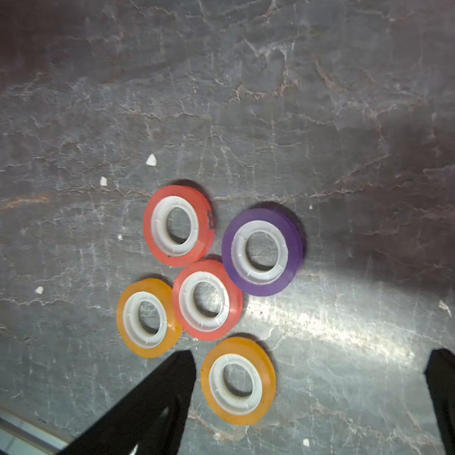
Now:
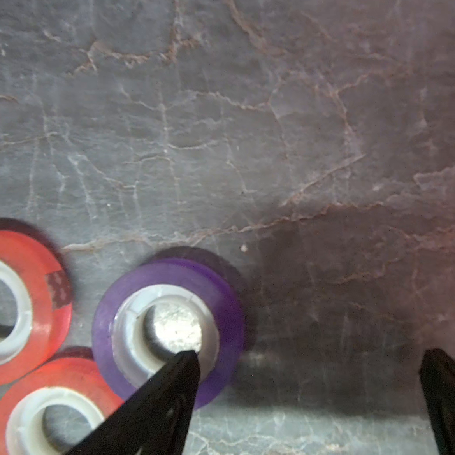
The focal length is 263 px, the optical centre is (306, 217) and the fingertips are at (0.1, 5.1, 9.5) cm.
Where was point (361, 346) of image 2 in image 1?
[379, 277]
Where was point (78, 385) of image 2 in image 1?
[215, 273]
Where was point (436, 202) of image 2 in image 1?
[437, 188]
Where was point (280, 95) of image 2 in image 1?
[340, 116]
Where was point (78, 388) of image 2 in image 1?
[215, 274]
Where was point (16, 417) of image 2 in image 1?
[183, 286]
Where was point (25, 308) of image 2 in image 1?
[194, 228]
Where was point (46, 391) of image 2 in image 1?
[200, 273]
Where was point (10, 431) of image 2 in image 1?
[181, 293]
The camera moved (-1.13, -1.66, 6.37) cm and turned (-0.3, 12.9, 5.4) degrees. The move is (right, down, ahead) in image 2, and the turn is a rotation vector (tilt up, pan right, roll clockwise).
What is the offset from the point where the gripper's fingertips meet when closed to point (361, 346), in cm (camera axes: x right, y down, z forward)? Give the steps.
Same point in image 1: (379, 277)
Lens distortion: small
Without the rotation = (379, 277) rotated by (0.3, -12.9, -5.4) degrees = (323, 269)
Parallax in y = 269 − 346 = -77 px
Pixels from centre = 269 − 217 = 52 px
Depth = (focal length × move down − pixels from centre × move ahead) ÷ parallax = (263 × (-1.66) − 52 × 6.37) ÷ (-77) = (-436.58 − 331.24) ÷ (-77) = -767.82 ÷ (-77) = 10.0 cm
Right of the camera ≈ 2.1 cm
Down from the camera ≈ 4.6 cm
From the fingertips = (right, down, depth) − fingertips = (2.1, 4.6, 10.0) − (0.1, 5.1, 9.5) = (2.0, -0.5, 0.5) cm
Would closing now pinch that exact spot? maybe
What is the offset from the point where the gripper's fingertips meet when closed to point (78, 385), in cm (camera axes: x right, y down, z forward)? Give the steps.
Same point in image 1: (215, 273)
Lens distortion: small
Without the rotation = (215, 273) rotated by (0.3, -12.9, -5.4) degrees = (149, 290)
Parallax in y = 290 − 385 = -95 px
Pixels from centre = 290 − 217 = 73 px
Depth = (focal length × move down − pixels from centre × move ahead) ÷ parallax = (263 × (-1.66) − 73 × 6.37) ÷ (-95) = (-436.58 − 465.01) ÷ (-95) = -901.59 ÷ (-95) = 9.5 cm
Right of the camera ≈ -8.3 cm
Down from the camera ≈ 5.7 cm
From the fingertips = (right, down, depth) − fingertips = (-8.3, 5.7, 9.5) − (0.1, 5.1, 9.5) = (-8.4, 0.6, 0.0) cm
Would closing now pinch that exact spot? no
